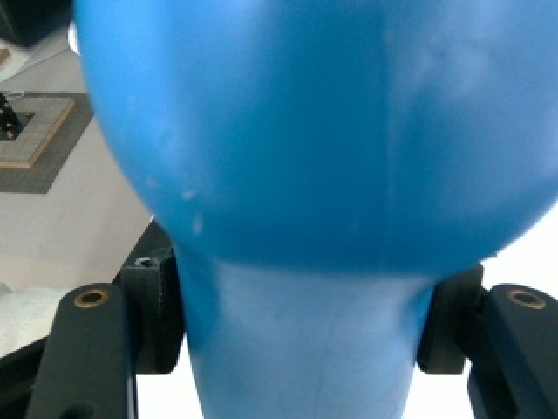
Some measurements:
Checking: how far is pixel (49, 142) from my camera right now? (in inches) 53
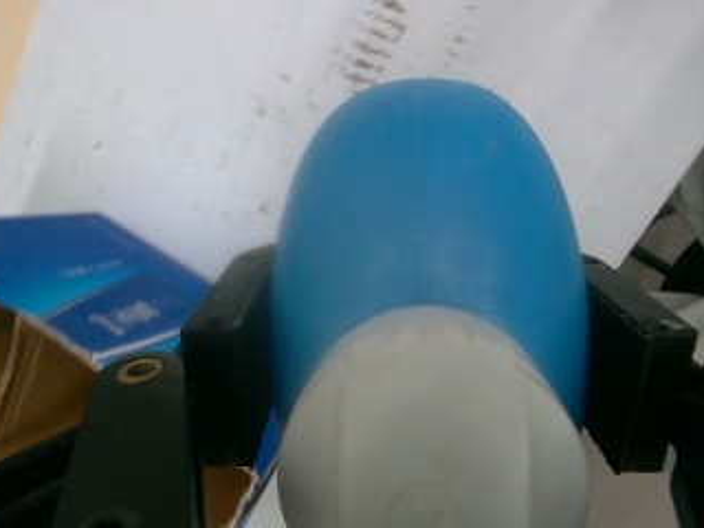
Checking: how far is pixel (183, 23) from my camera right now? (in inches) 15
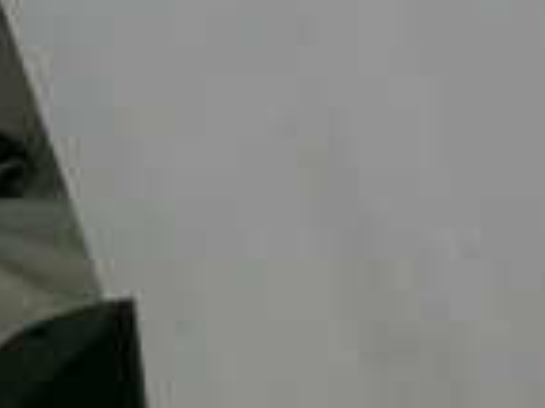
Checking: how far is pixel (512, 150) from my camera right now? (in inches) 10
